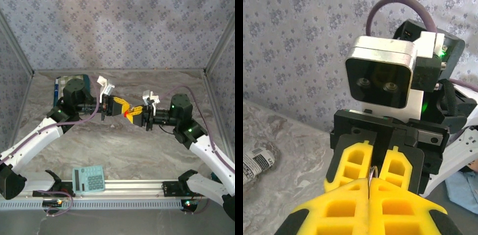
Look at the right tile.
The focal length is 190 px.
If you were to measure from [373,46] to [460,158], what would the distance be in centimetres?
39.3

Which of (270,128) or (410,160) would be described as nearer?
(410,160)

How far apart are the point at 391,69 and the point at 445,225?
0.085 metres

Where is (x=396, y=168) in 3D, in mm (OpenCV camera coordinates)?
(25, 35, 133)

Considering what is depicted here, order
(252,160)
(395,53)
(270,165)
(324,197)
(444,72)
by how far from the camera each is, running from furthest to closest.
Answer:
1. (270,165)
2. (252,160)
3. (444,72)
4. (395,53)
5. (324,197)

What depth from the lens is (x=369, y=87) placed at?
5.21 inches

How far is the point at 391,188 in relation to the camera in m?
0.078

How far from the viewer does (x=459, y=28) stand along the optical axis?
575 mm

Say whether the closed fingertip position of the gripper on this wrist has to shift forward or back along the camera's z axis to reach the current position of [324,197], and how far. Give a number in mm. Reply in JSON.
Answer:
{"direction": "back", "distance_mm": 22}

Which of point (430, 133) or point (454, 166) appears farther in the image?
point (454, 166)

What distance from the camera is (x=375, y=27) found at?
593mm

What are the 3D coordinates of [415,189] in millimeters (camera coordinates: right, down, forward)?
(34, 45, 118)

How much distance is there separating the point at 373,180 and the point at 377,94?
6.6cm

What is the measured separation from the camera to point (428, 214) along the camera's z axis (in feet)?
0.193

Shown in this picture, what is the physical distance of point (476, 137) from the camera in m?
0.418

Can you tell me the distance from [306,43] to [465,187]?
2.676 feet

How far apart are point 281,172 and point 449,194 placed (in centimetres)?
58.6

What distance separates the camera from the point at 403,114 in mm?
169

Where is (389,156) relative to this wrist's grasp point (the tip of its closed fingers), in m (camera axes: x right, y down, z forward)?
(0.016, -0.008, 0.039)

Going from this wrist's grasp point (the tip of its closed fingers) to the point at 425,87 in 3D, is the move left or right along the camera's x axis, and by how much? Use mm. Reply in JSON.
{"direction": "right", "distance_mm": 41}

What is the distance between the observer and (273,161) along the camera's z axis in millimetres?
498

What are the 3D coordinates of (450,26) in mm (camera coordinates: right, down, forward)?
(275, -278, 574)

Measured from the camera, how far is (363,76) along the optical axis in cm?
12.5

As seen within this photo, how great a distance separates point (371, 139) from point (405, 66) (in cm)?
6.1

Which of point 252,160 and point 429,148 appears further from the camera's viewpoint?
point 252,160

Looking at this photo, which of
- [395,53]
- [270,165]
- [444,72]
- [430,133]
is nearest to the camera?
[395,53]

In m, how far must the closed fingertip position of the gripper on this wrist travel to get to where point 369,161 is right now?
0.039
